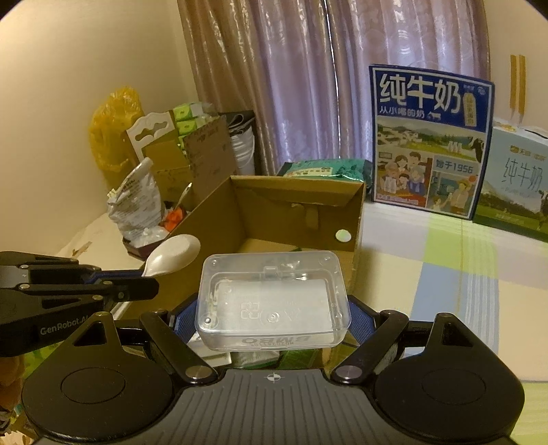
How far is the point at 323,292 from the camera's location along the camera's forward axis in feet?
0.394

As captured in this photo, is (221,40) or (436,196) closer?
(436,196)

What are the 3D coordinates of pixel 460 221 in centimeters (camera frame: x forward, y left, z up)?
(40.6, -36.9, 2.9)

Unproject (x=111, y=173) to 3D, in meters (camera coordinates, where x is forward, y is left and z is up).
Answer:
(1.239, 0.940, 0.366)

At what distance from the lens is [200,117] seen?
3.846ft

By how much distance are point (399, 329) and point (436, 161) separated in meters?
0.424

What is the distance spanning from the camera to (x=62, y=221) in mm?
1089

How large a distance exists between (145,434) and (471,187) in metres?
0.529

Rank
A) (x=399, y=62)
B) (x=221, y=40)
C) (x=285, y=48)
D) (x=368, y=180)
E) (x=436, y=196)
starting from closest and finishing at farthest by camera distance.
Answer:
(x=436, y=196) < (x=368, y=180) < (x=399, y=62) < (x=285, y=48) < (x=221, y=40)

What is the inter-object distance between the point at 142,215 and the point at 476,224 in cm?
111.8

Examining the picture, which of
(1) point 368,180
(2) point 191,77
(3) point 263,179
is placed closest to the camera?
(3) point 263,179

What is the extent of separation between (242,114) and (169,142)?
0.517 meters

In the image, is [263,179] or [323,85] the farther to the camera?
[323,85]

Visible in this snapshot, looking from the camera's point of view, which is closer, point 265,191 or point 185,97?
point 265,191

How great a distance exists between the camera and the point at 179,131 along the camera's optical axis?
4.075 ft

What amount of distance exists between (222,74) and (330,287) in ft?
5.745

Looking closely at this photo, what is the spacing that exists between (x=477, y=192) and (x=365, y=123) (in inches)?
40.21

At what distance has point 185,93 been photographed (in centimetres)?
161.7

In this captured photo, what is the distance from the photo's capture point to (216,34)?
1236 millimetres

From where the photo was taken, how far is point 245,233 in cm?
45.7

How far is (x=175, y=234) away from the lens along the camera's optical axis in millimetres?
297

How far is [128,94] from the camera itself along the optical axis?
110.0cm

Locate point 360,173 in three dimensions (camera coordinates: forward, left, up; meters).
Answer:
(0.496, -0.179, 0.129)
